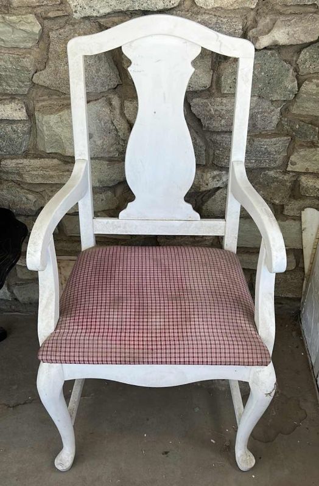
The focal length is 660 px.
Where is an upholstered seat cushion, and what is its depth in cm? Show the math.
Location: (156, 310)
Edges: (61, 310), (252, 310)
Size in the image = 252 - 61 = 191 px
Real size ≈ 46.2 cm
Distance from the camera = focal length × real size / size in the image = 660 × 46.2 / 191 = 159.6 cm
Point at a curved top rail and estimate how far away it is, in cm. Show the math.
Location: (161, 28)
Edges: (71, 39), (252, 45)
Size in the image = √((252 - 71)² + (45 - 39)²) = 181 px
Real size ≈ 45.6 cm
Distance from the camera = focal length × real size / size in the image = 660 × 45.6 / 181 = 166.3 cm
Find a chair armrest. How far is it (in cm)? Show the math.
Location: (56, 215)
Edges: (28, 267), (86, 160)
Size in the image = √((86 - 28)² + (267 - 160)²) = 122 px
Real size ≈ 28.9 cm
Distance from the camera = focal length × real size / size in the image = 660 × 28.9 / 122 = 156.3 cm
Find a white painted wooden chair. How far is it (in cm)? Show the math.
Location: (155, 266)
Edges: (64, 470), (162, 14)
Size in the image = √((162 - 64)² + (470 - 14)²) = 466 px
Real size ≈ 117.4 cm
Distance from the camera = focal length × real size / size in the image = 660 × 117.4 / 466 = 166.3 cm
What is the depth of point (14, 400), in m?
2.01
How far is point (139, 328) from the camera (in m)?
1.55
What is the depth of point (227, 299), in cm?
163.0
